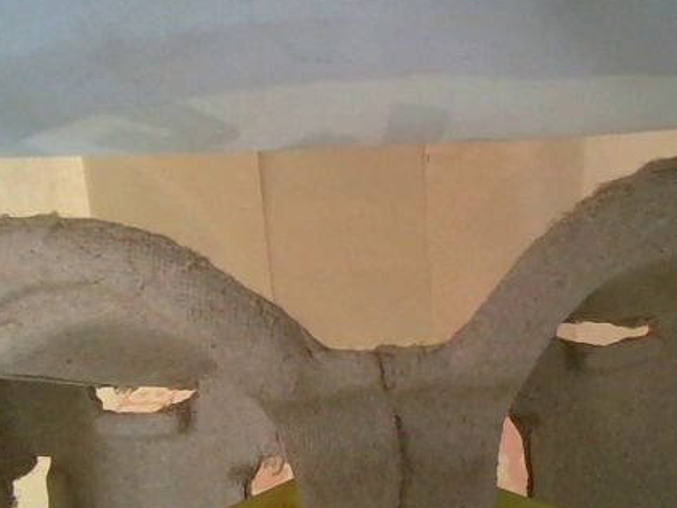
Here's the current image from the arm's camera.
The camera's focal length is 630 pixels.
The z-distance from the camera to the point at <203, 434> is 10.8 cm.
The depth of the point at <261, 368> is 6.8 cm.
The z-distance from the camera to the point at <489, 495> is 6.7 cm.
Measured from the camera, the point at <143, 322> is 7.4 cm away.
Looking through the camera, the point at <248, 343> is about 6.8 cm away.
From the viewpoint of this photo, the point at <49, 237> is 6.8 cm away.
From the viewpoint of this photo, the point at <621, 209> is 6.7 cm away.
